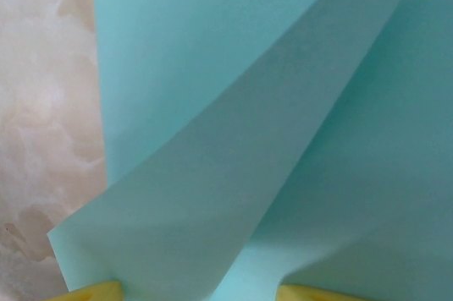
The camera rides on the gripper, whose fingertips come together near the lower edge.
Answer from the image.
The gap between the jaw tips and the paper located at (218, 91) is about 56 mm.
